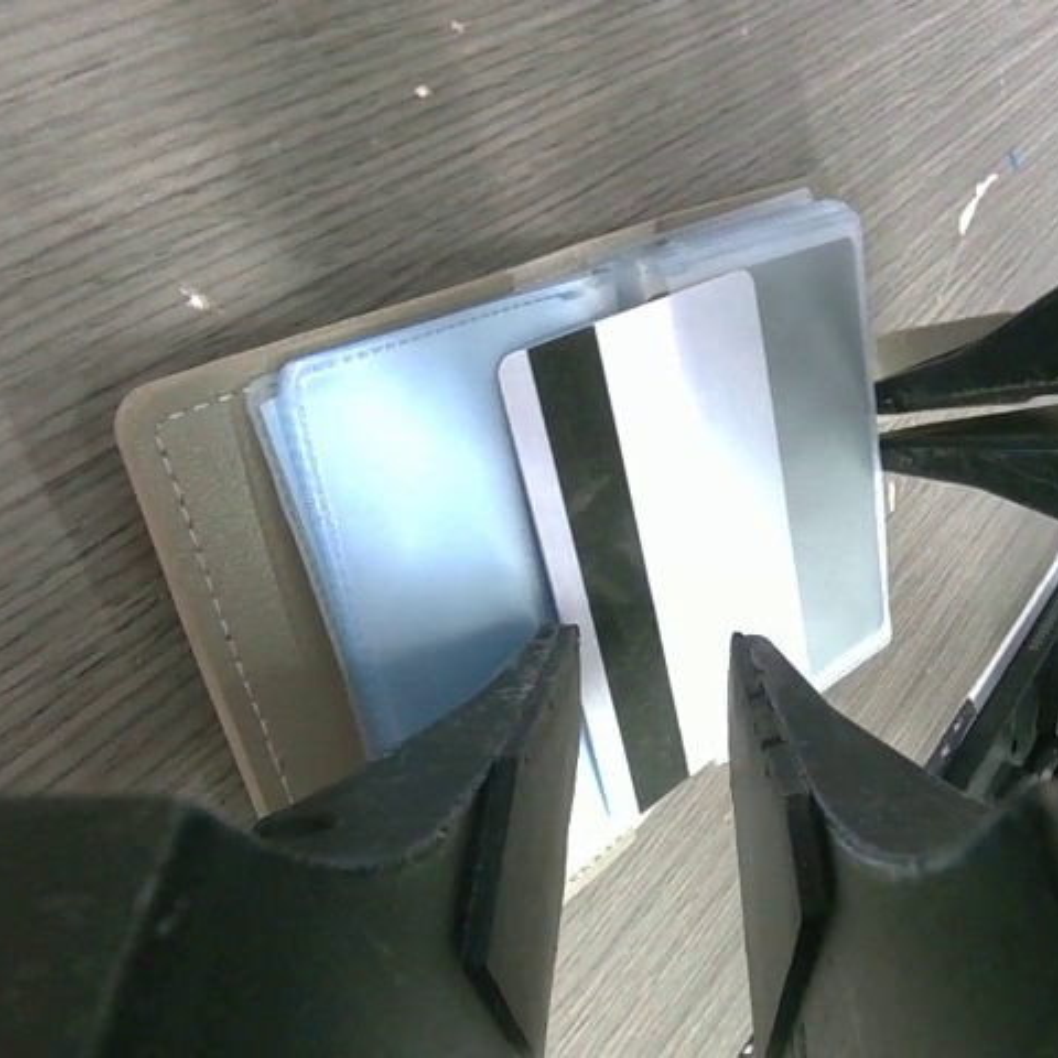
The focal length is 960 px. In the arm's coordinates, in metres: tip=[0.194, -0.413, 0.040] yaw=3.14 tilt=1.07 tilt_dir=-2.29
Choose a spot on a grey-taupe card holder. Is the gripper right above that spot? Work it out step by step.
Grey-taupe card holder: at (206, 552)
Going straight down, the gripper lands at: (616, 641)
Offset right in the picture ≈ -0.058 m
Offset up in the picture ≈ 0.021 m
Picture right, in the arm's axes = (cos(yaw), sin(yaw)) = (cos(3.14), sin(3.14)) = (-1.000, 0.002)
Picture up, in the arm's axes = (-sin(yaw), cos(yaw)) = (-0.002, -1.000)
Move = offset right × picture right + offset up × picture up = -0.058 × (-1.000, 0.002) + 0.021 × (-0.002, -1.000) = (0.058, -0.021) m
Target = tip + move = (0.194, -0.413) + (0.058, -0.021) = (0.252, -0.434) m
Distance to move = √(0.058² + (-0.021)²) = 0.062 m
Lined up (within 0.02 m)? 0.062 ≥ 0.02, so no
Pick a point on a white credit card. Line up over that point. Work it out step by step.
White credit card: at (660, 488)
Going straight down, the gripper lands at: (616, 641)
Offset right in the picture ≈ 0.009 m
Offset up in the picture ≈ 0.025 m
Picture right, in the arm's axes = (cos(yaw), sin(yaw)) = (cos(3.14), sin(3.14)) = (-1.000, 0.002)
Picture up, in the arm's axes = (-sin(yaw), cos(yaw)) = (-0.002, -1.000)
Move = offset right × picture right + offset up × picture up = 0.009 × (-1.000, 0.002) + 0.025 × (-0.002, -1.000) = (-0.009, -0.025) m
Target = tip + move = (0.194, -0.413) + (-0.009, -0.025) = (0.185, -0.438) m
Distance to move = √((-0.009)² + (-0.025)²) = 0.027 m
Lined up before the move (within 0.02 m)? 0.027 ≥ 0.02, so no
